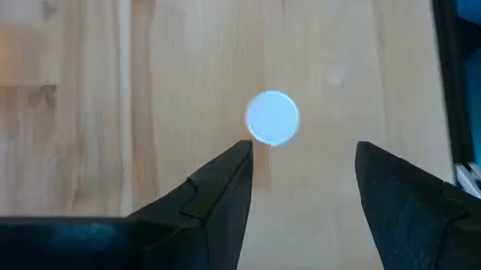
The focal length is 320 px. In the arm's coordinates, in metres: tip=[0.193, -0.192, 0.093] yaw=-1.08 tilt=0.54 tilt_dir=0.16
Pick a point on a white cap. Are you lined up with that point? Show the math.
White cap: pixel (271, 116)
Spot straight below the gripper: (264, 154)
Offset right in the picture ≈ -0.005 m (measured in the arm's xy plane; from this camera angle, the point appears right of the landing spot)
Offset up in the picture ≈ 0.020 m
Picture right, in the arm's axes = (cos(yaw), sin(yaw)) = (cos(-1.08), sin(-1.08)) = (0.471, -0.882)
Picture up, in the arm's axes = (-sin(yaw), cos(yaw)) = (0.882, 0.471)
Move = offset right × picture right + offset up × picture up = -0.005 × (0.471, -0.882) + 0.020 × (0.882, 0.471) = (0.015, 0.014) m
New position = tip + move = (0.193, -0.192) + (0.015, 0.014) = (0.208, -0.178) m
Length of the move = √(0.015² + 0.014²) = 0.021 m
Lined up (within 0.02 m)? 0.021 ≥ 0.02, so no
